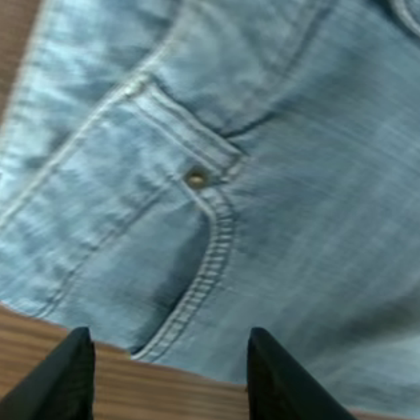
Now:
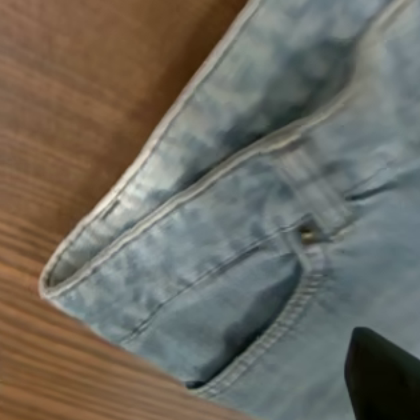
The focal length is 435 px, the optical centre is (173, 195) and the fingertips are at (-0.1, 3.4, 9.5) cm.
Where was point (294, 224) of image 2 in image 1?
[180, 170]
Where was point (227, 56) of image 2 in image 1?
[59, 10]
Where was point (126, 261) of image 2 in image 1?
[19, 232]
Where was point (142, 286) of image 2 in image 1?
[43, 254]
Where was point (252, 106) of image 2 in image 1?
[100, 55]
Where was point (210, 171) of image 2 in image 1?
[75, 128]
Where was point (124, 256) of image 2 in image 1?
[15, 227]
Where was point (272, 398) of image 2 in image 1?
[219, 353]
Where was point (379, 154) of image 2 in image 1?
[241, 83]
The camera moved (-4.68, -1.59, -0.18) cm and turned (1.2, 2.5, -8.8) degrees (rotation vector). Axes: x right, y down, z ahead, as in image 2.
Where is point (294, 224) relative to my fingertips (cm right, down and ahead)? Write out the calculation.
Same point in image 1: (180, 170)
Lens distortion: small
Without the rotation = (180, 170) rotated by (-1.2, -2.5, 8.8) degrees = (164, 179)
Parallax in x = 164 - 294 = -130 px
Pixels from centre = 164 - 173 = -9 px
Depth = (focal length · move right - pixels from centre · move ahead) / parallax = (435 · (-4.68) - (-9) · (-0.18)) / (-130) = (-2035.8 - 1.62) / (-130) = -2037.42 / (-130) = 15.7 cm
Right of the camera = (x - centre x) · depth / focal length = (294 - 173) · 15.7 / 435 = 4.4 cm
Down from the camera = (y - centre y) · depth / focal length = (224 - 195) · 15.7 / 435 = 1.0 cm
Offset = (right, down, depth) - fingertips = (4.4, 1.0, 15.7) - (-0.1, 3.4, 9.5) = (4.5, -2.4, 6.2) cm
If I closed now, would that point be between the fingertips? no
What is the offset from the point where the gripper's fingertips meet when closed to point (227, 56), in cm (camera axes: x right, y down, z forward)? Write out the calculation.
Same point in image 1: (59, 10)
Lens distortion: small
Without the rotation = (59, 10) rotated by (-1.2, -2.5, 8.8) degrees = (69, 2)
Parallax in x = 69 - 227 = -158 px
Pixels from centre = 69 - 173 = -104 px
Depth = (focal length · move right - pixels from centre · move ahead) / parallax = (435 · (-4.68) - (-104) · (-0.18)) / (-158) = (-2035.8 - 18.72) / (-158) = -2054.52 / (-158) = 13.0 cm
Right of the camera = (x - centre x) · depth / focal length = (227 - 173) · 13.0 / 435 = 1.6 cm
Down from the camera = (y - centre y) · depth / focal length = (56 - 195) · 13.0 / 435 = -4.2 cm
Offset = (right, down, depth) - fingertips = (1.6, -4.2, 13.0) - (-0.1, 3.4, 9.5) = (1.7, -7.6, 3.5) cm
If I closed now, would that point be between the fingertips? no
